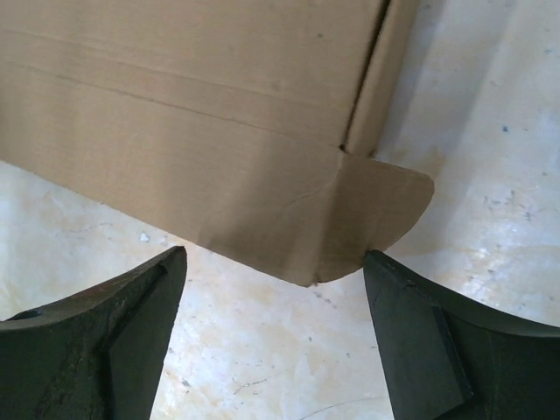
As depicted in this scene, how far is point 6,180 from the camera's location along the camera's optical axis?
0.301m

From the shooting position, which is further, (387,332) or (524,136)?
(524,136)

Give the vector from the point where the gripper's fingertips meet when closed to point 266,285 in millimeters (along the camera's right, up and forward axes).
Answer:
(-5, -27, 72)

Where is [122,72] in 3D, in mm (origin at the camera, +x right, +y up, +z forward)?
(-71, 63, 152)

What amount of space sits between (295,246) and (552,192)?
4.86 inches

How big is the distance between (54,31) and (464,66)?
0.197 m

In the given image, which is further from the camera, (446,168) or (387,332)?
(446,168)

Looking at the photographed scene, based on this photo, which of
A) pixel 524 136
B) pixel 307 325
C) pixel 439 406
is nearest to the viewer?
pixel 439 406

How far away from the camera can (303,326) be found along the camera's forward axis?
216 mm

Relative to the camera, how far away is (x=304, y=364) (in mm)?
221

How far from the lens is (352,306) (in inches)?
7.96

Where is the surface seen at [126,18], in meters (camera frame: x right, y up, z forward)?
(-0.066, 0.084, 0.147)

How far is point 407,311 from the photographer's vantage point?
10.0 centimetres

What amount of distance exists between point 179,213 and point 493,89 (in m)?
0.155

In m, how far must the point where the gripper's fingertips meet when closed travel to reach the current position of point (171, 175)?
0.058

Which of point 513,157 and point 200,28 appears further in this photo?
point 513,157

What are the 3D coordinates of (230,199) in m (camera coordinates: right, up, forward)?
(-0.021, 0.006, 0.143)

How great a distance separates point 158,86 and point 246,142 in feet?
0.157

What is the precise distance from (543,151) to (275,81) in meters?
0.127

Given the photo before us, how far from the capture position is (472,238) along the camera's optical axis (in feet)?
0.564

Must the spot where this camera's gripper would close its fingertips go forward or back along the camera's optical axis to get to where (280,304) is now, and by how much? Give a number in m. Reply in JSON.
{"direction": "forward", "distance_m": 0.071}

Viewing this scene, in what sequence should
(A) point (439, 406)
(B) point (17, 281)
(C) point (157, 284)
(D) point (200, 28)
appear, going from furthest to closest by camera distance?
1. (B) point (17, 281)
2. (D) point (200, 28)
3. (C) point (157, 284)
4. (A) point (439, 406)

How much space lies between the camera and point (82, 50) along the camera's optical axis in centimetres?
15.9

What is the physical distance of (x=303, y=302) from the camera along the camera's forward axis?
0.213 meters

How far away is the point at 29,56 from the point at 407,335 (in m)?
0.215

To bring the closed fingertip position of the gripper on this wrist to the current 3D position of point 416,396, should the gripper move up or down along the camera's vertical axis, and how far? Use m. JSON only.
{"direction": "down", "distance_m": 0.030}

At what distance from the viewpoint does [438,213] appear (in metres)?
0.176
